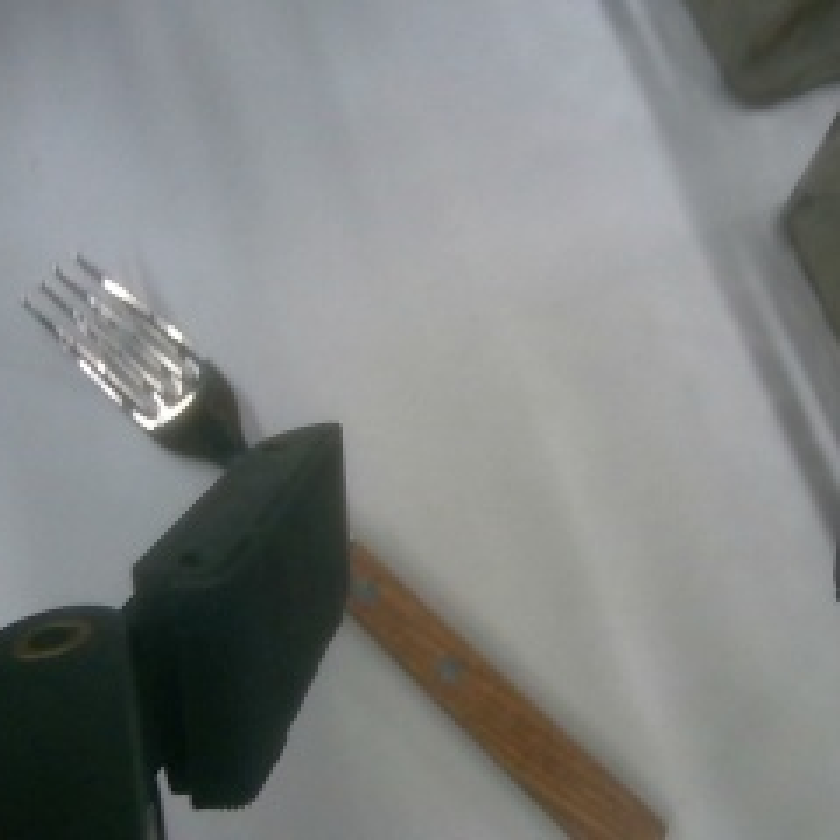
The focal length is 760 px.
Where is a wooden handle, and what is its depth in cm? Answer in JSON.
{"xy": [568, 782], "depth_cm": 17.8}
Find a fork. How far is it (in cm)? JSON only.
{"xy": [166, 386], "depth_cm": 20.3}
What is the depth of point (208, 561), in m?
0.065
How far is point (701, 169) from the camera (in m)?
0.221
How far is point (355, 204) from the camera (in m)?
0.218
